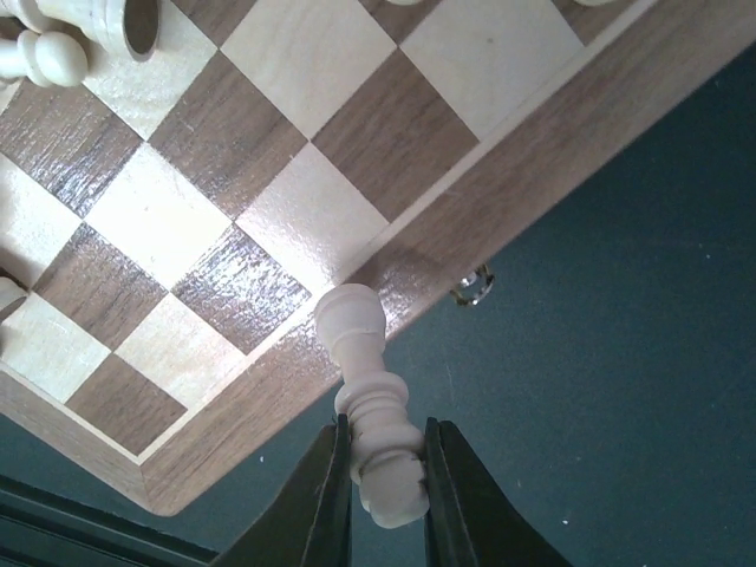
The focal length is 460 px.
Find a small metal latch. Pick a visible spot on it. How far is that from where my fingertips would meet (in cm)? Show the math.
Where the fingertips would meet: pixel (386, 445), depth ≈ 9.6 cm
Small metal latch: pixel (466, 295), depth ≈ 13.3 cm
Forward = object depth - fingertip depth = 13.3 - 9.6 = 3.7 cm
Right of the fingertips ≈ 2.4 cm
Down from the fingertips ≈ -3.0 cm
Distance = √(forward² + right² + down²) = √(3.7² + 2.4² + (-3.0)²) = 5.3 cm
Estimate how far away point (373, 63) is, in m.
0.11
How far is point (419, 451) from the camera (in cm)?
8.4
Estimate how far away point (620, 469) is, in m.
0.18
